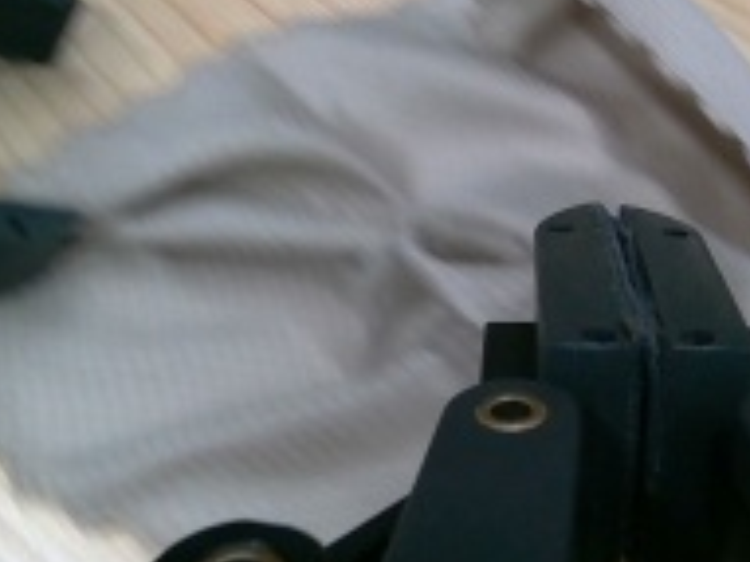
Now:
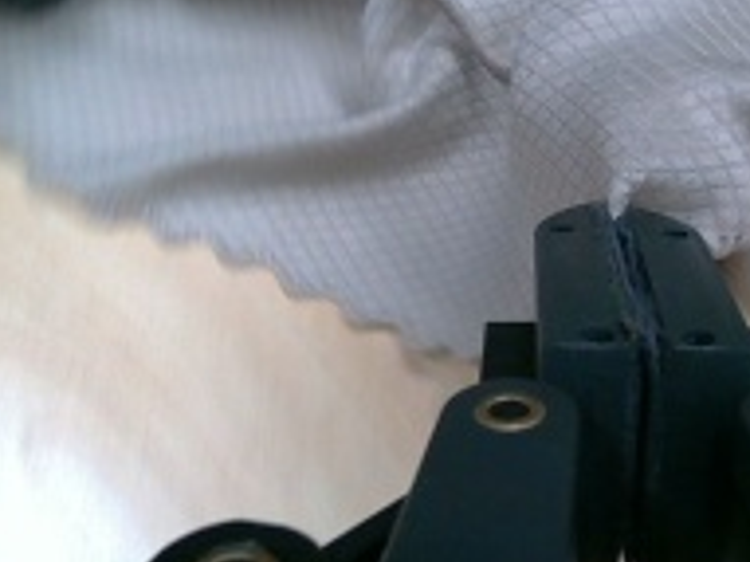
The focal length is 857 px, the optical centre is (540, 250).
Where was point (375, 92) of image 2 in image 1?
[378, 345]
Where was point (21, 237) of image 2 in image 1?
[6, 556]
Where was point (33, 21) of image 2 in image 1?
[15, 303]
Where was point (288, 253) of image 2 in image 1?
hidden
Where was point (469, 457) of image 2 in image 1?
on the gripper
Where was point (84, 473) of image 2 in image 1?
out of view
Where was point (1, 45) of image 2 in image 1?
out of view
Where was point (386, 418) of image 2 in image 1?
out of view
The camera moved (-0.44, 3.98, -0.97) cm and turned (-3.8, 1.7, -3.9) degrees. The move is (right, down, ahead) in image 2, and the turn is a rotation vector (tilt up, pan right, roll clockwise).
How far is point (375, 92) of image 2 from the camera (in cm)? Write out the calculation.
Same point in image 1: (378, 345)
Lens distortion: small
With the camera's turn undone = (378, 345) rotated by (3.8, -1.7, 3.9) degrees = (348, 276)
Disparity in y = 276 - 92 = 184 px
Pixels from centre = 276 - 250 = 26 px
Depth = (focal length * move down - pixels from centre * move ahead) / disparity = (857 * 3.98 - 26 * (-0.97)) / 184 = (3410.86 - (-25.22)) / 184 = 3436.08 / 184 = 18.7 cm
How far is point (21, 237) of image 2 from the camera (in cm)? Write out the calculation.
Same point in image 1: (6, 556)
Lens distortion: small
With the camera's turn undone = (6, 556) rotated by (3.8, -1.7, 3.9) degrees = (-37, 461)
Disparity in y = 461 - 237 = 224 px
Pixels from centre = 461 - 250 = 211 px
Depth = (focal length * move down - pixels from centre * move ahead) / disparity = (857 * 3.98 - 211 * (-0.97)) / 224 = (3410.86 - (-204.67)) / 224 = 3615.53 / 224 = 16.1 cm
